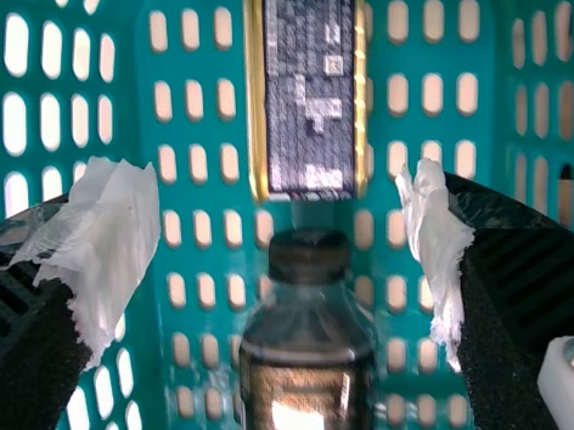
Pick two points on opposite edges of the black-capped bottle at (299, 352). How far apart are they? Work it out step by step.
Actual size ≈ 6.0 cm
Edges: (238, 352), (373, 354)
Size in pixels = sqrt((373 - 238)^2 + (354 - 352)^2) = 135 px
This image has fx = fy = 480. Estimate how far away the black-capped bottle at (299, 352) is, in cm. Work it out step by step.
Depth = focal length * actual size / size in pixels = 480 * 6.0 / 135 = 21.3 cm
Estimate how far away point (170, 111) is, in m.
0.255
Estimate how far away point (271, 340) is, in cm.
20.8
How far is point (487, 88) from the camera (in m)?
0.241
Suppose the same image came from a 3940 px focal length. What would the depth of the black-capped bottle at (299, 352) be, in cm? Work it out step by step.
Depth = focal length * actual size / size in pixels = 3940 * 6.0 / 135 = 175.1 cm
